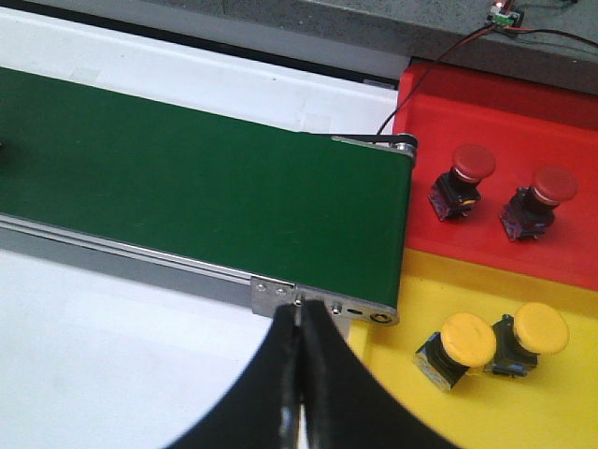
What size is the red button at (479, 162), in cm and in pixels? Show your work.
Real span ≈ 3.7 cm
Opposite edges: (452, 162), (495, 162)
Span in the image = 495 - 452 = 43 px
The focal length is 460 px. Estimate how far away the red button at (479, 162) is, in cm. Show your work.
Distance = focal length · real span / span in the image = 460 · 3.7 / 43 = 39.6 cm
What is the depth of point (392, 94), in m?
0.560
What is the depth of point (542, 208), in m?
0.412
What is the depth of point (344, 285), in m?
0.344
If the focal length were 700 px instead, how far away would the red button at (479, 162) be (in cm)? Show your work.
Distance = focal length · real span / span in the image = 700 · 3.7 / 43 = 60.2 cm
